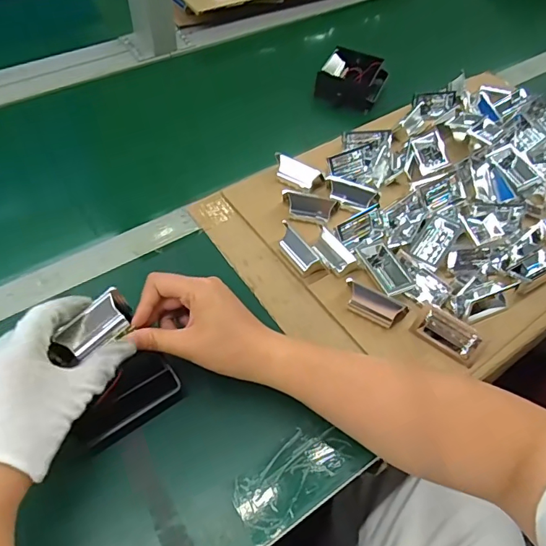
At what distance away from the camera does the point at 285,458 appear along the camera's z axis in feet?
1.239

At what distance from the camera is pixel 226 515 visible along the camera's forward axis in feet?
1.152

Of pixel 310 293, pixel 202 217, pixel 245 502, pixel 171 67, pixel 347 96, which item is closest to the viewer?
pixel 245 502

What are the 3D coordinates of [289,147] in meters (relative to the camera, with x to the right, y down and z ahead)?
(0.035, -0.266, 0.963)

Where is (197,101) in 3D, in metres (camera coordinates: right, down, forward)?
(-0.158, -0.358, 0.948)

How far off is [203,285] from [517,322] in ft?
1.066

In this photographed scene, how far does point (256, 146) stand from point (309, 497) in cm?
76.0

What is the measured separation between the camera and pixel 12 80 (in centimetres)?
66.4

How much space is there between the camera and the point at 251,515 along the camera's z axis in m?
0.352

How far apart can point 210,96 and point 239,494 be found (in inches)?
31.45

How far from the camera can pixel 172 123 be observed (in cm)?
97.1

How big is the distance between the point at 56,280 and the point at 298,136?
24.56 inches

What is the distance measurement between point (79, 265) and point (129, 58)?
40.6 centimetres

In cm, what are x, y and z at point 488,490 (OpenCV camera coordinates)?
(16.2, 16.4, 34.3)

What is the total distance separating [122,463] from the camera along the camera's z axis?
14.49 inches

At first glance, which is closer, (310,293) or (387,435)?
(387,435)

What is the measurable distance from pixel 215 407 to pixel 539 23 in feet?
4.899

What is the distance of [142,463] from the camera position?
368mm

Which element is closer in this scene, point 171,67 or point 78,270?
point 78,270

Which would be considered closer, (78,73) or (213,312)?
(213,312)

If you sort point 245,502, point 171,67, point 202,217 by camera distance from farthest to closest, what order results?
point 171,67
point 202,217
point 245,502

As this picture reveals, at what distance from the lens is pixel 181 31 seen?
0.761 m

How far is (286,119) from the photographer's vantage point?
36.88 inches
